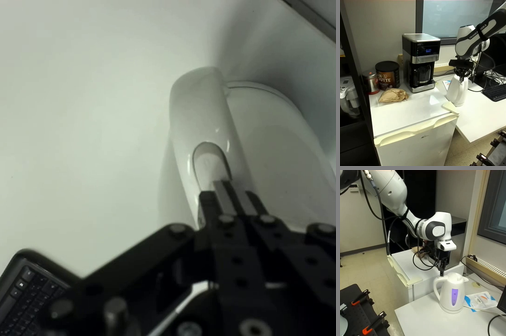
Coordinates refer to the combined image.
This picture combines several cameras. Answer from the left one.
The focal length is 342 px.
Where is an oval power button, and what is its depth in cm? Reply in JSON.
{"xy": [209, 161], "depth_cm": 18.3}
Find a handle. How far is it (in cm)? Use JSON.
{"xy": [196, 100], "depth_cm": 20.0}
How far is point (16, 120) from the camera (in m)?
0.43
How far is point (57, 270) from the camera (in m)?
0.53
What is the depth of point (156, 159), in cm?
43.0
